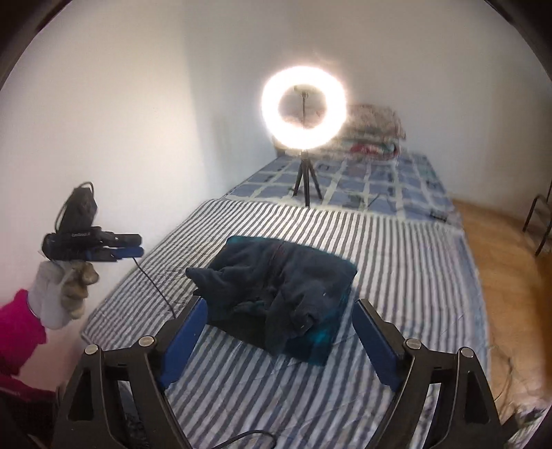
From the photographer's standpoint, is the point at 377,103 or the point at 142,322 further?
the point at 377,103

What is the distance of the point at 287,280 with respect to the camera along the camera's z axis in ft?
1.134

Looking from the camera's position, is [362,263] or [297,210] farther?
[297,210]

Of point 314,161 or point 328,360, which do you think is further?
point 314,161

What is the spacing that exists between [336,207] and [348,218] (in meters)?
0.090

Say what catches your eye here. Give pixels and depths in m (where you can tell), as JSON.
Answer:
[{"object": "pink sleeve", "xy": [19, 332]}, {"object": "checked cover", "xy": [380, 180], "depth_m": 0.901}, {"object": "lit ring light", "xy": [304, 112]}, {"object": "striped sheet", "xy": [397, 263], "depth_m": 0.476}]

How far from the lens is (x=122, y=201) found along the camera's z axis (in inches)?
21.19

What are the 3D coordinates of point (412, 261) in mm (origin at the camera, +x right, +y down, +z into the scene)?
(348, 63, 469)

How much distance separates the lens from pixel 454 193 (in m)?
1.368

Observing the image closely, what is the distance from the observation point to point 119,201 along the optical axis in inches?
20.75

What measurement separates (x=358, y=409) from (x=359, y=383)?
1.90 inches

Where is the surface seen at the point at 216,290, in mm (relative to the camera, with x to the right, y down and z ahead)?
(-113, 95, 362)

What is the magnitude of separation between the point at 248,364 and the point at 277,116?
0.749 m

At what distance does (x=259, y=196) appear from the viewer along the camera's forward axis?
2.844 feet

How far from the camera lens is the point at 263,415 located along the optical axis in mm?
251

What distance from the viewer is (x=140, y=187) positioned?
1.943ft

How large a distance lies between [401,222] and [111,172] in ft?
3.058

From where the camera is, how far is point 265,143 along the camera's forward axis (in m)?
1.194
